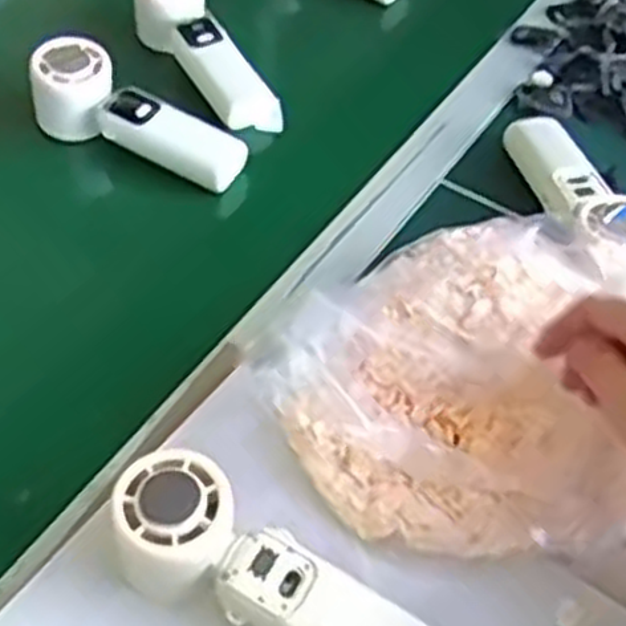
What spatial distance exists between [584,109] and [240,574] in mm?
467

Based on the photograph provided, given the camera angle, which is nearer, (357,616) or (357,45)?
(357,616)

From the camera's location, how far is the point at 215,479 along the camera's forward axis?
461mm

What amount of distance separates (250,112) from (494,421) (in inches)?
12.36

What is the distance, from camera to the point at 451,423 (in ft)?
1.791

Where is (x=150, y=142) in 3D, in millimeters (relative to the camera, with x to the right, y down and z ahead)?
(-113, -118, 666)

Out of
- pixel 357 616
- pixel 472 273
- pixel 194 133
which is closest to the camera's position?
pixel 357 616

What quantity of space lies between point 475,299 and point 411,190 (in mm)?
139

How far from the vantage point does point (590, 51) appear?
0.780 m

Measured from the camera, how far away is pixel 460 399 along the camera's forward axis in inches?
21.77

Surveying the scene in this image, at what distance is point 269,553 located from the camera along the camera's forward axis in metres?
0.454

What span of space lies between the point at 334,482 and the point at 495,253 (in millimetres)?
178

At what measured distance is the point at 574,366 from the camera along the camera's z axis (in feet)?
1.639

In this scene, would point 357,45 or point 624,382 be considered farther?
point 357,45

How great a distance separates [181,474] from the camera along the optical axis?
460mm

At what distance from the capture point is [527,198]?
66.8 cm

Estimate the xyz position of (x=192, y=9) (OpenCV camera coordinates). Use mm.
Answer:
(-94, -237, 746)

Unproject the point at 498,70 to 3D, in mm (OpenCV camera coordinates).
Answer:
(147, -193, 769)

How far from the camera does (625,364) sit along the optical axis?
1.537ft

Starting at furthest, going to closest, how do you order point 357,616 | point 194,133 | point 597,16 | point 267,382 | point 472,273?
point 597,16 → point 194,133 → point 472,273 → point 267,382 → point 357,616

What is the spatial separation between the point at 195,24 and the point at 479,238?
0.300 metres

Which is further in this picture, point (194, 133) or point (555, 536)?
point (194, 133)
